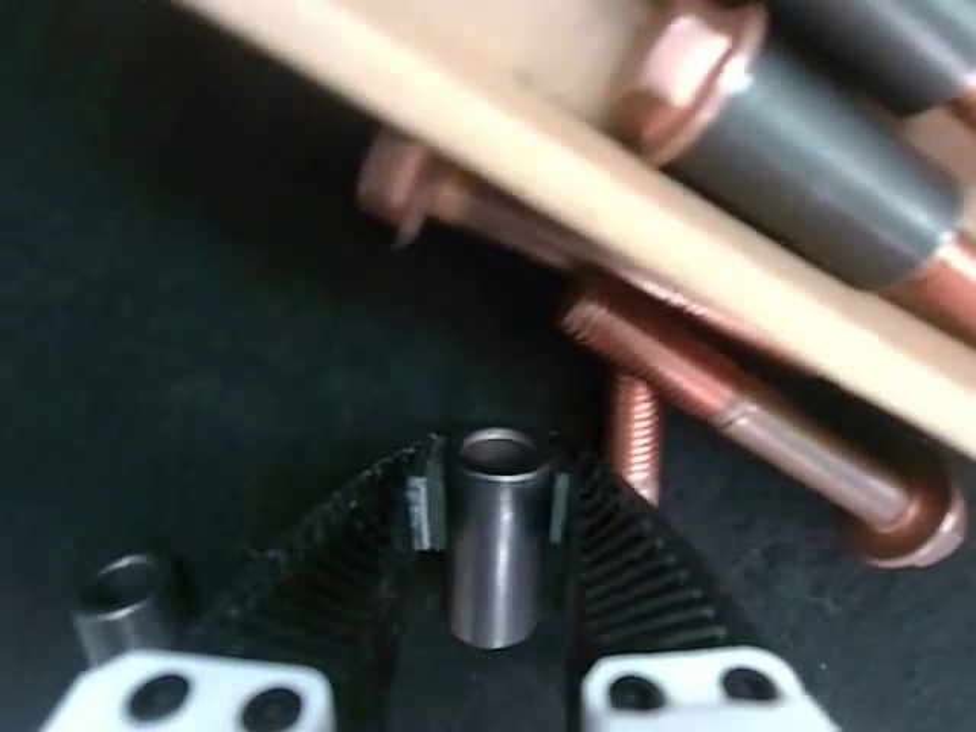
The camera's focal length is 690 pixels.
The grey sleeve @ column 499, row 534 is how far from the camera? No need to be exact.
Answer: Roughly 11 cm.
